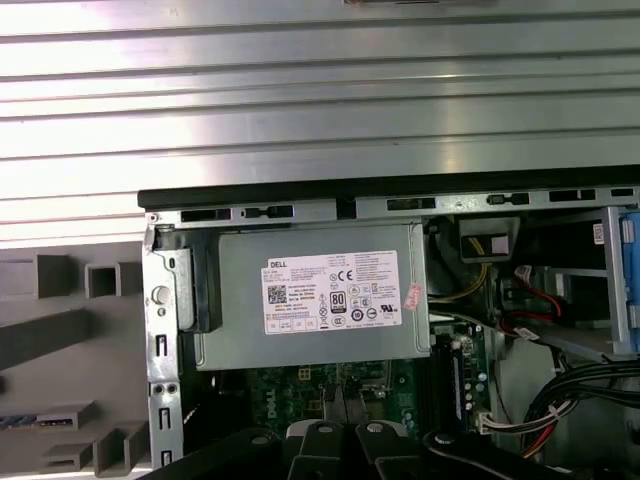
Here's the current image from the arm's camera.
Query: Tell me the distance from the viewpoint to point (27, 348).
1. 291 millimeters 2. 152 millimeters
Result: 1.
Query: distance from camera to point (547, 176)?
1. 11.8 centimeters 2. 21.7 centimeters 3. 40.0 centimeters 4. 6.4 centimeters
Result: 2.
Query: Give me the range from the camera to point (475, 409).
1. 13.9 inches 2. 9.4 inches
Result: 1.
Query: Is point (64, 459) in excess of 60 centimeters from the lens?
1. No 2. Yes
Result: 1.
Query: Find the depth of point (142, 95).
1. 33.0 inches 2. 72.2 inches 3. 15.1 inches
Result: 3.
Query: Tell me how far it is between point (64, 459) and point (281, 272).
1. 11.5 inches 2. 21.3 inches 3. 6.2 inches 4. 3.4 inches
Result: 1.
